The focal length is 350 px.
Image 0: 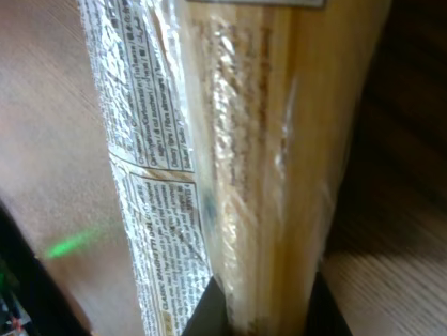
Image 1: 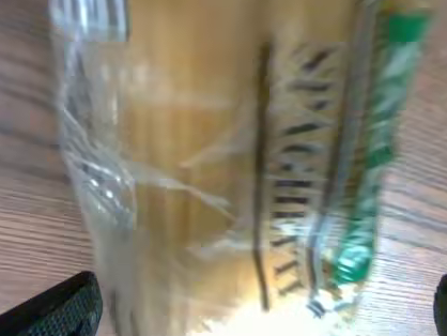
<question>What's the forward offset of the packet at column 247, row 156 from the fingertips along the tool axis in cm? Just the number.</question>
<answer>2.9</answer>
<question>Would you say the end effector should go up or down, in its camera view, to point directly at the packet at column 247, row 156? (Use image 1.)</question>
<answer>up</answer>
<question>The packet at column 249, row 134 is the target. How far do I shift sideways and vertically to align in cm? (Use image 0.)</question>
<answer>left by 0.2 / up by 5.2</answer>
